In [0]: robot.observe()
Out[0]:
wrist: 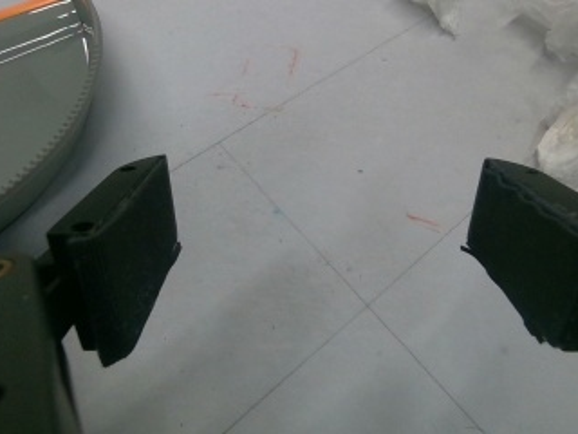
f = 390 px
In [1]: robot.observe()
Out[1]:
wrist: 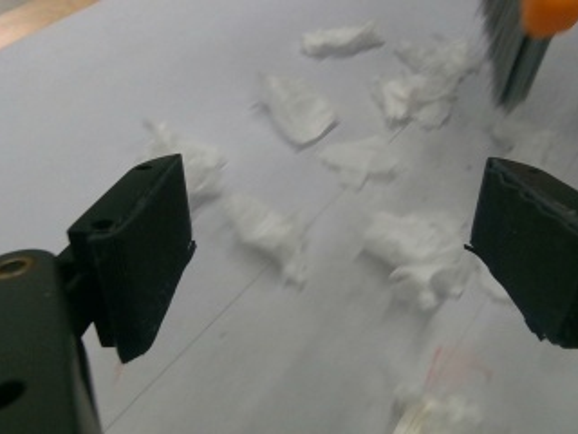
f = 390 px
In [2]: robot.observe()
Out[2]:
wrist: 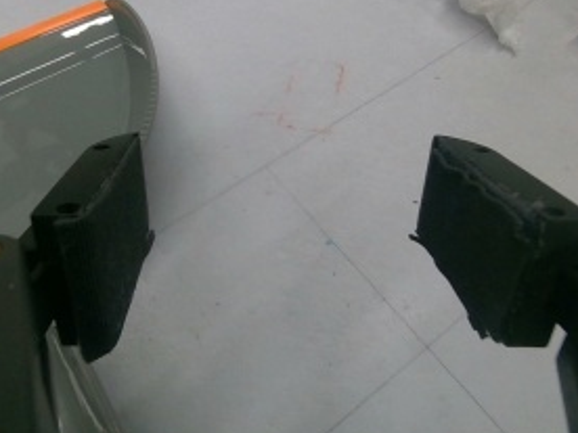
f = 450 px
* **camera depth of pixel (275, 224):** 17.6 cm
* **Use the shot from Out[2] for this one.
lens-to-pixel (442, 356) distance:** 15.6 cm
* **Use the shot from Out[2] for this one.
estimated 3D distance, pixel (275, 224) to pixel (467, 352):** 8.0 cm
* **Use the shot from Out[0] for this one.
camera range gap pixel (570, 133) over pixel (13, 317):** 10.2 cm
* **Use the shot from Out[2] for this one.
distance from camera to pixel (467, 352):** 15.7 cm
